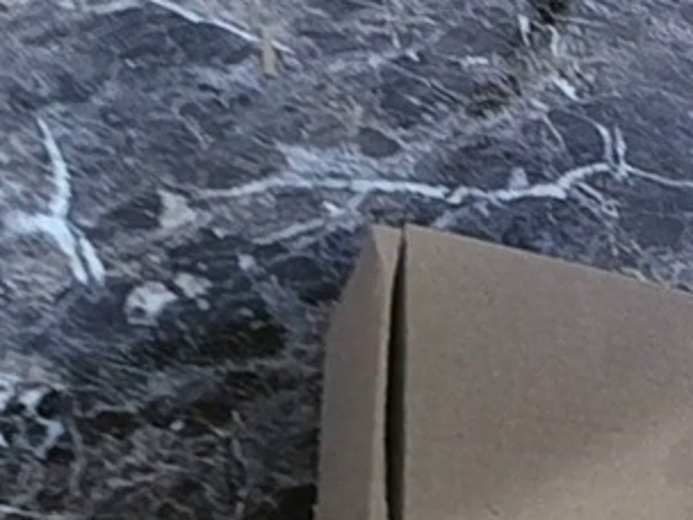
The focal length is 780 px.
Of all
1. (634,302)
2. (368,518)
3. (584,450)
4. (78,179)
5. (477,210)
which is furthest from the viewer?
(477,210)

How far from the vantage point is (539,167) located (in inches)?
12.46

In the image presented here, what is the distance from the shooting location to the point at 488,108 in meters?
0.33

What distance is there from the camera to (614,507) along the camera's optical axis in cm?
16.7

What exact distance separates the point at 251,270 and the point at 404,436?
4.08 inches

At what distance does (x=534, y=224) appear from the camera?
29.7cm

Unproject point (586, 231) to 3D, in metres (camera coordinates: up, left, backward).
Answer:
(0.012, -0.097, -0.305)

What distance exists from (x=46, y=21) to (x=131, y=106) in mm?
59

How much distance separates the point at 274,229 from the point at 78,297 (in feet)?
0.23

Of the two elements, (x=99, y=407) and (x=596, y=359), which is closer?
(x=596, y=359)

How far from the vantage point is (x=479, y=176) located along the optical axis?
0.30m

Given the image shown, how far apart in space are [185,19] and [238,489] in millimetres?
195

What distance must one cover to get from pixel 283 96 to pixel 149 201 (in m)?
0.07

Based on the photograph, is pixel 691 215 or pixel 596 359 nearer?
pixel 596 359

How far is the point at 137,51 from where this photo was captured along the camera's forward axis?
0.29m

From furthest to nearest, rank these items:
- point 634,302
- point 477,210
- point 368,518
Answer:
point 477,210 > point 634,302 > point 368,518

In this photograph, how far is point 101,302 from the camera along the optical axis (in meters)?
0.23

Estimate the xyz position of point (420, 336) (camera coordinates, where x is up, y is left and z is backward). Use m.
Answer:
(-0.017, -0.017, -0.177)

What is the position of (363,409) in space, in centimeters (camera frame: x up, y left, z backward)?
(-3.3, -0.4, -17.2)

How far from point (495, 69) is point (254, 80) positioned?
115 mm

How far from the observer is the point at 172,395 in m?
0.22

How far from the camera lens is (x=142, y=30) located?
0.30 m

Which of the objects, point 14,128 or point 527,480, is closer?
point 527,480
